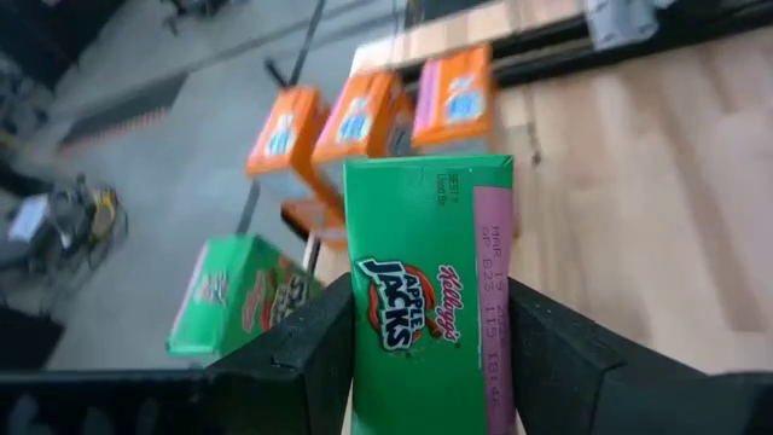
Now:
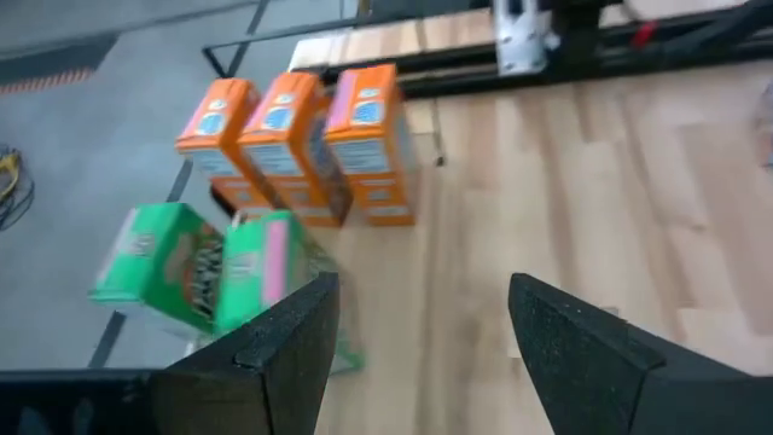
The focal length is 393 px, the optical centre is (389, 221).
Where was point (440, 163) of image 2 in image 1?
[536, 161]
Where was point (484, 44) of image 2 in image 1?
[571, 17]
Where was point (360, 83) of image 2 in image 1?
[448, 75]
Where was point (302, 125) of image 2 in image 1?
[382, 131]
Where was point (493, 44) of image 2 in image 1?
[581, 15]
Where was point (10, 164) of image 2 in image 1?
[108, 202]
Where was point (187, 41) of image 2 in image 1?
[249, 69]
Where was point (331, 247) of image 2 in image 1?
hidden
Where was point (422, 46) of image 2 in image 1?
[493, 32]
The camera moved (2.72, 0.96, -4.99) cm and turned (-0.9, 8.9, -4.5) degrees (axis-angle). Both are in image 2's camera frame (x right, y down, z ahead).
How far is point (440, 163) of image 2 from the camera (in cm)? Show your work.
Same point in image 1: (536, 161)
Lens distortion: small
Corrected for the turn = (536, 161) rotated by (0.9, -8.9, 4.5) degrees = (474, 166)
Shift in x = 474 - 440 = 34 px
Pixels from centre = 474 - 389 = 85 px
Depth = (focal length × move right - pixels from centre × move ahead) / shift = (393 × 2.72 - 85 × (-4.99)) / 34 = (1068.96 - (-424.15)) / 34 = 1493.11 / 34 = 43.9 cm
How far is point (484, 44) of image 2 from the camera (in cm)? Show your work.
Same point in image 1: (571, 17)
Lens distortion: small
Corrected for the turn = (571, 17) rotated by (0.9, -8.9, 4.5) degrees = (517, 33)
Shift in x = 517 - 484 = 33 px
Pixels from centre = 517 - 389 = 128 px
Depth = (focal length × move right - pixels from centre × move ahead) / shift = (393 × 2.72 - 128 × (-4.99)) / 33 = (1068.96 - (-638.72)) / 33 = 1707.68 / 33 = 51.7 cm
